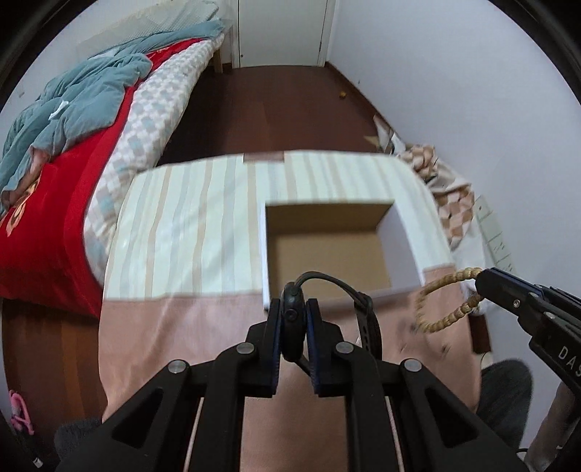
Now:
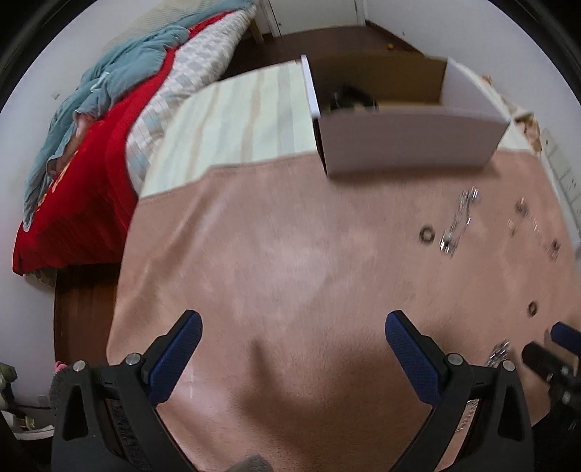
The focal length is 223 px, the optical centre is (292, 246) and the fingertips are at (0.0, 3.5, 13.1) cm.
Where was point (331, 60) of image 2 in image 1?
[282, 207]
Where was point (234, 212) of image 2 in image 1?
[192, 340]
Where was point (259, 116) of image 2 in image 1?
[205, 240]
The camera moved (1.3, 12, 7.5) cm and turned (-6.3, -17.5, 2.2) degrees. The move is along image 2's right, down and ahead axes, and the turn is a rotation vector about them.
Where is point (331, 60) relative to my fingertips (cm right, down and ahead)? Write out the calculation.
In image 1: (282, 207)
Lens distortion: too large to triangulate
Depth by eye ≈ 16.8 cm
Right of the camera ≈ 4.0 cm
Down from the camera ≈ -19.3 cm
From the fingertips = (right, down, depth) − fingertips = (4.0, -19.3, 16.8) − (0.0, 3.5, 13.1) = (4.0, -22.8, 3.7) cm
Between the fingers? no
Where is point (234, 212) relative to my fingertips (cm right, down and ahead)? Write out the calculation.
In image 1: (192, 340)
Lens distortion: too large to triangulate
Depth by eye ≈ 19.7 cm
Right of the camera ≈ -5.3 cm
Down from the camera ≈ -3.1 cm
From the fingertips = (right, down, depth) − fingertips = (-5.3, -3.1, 19.7) − (0.0, 3.5, 13.1) = (-5.3, -6.6, 6.6) cm
Between the fingers? no
